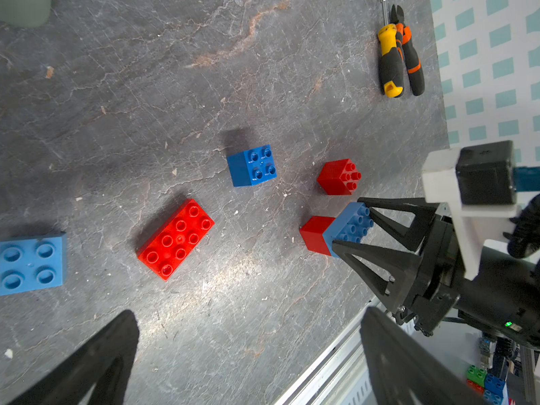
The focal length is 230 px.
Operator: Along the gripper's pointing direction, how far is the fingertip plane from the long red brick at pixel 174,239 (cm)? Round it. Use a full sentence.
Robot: To be level with the long red brick at pixel 174,239, the gripper must still advance 10 cm.
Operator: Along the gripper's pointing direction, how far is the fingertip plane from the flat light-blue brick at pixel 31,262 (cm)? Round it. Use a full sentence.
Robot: To be level with the flat light-blue brick at pixel 31,262, the gripper must still advance 5 cm.
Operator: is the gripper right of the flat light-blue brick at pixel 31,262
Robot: yes
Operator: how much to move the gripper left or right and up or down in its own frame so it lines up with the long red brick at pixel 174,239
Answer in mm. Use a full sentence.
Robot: The alignment correction needed for the long red brick at pixel 174,239 in the tool frame is 63 mm to the left and 32 mm down.
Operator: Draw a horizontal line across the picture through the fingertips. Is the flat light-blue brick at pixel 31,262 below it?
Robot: No.
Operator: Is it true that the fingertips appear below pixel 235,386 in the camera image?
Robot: No.
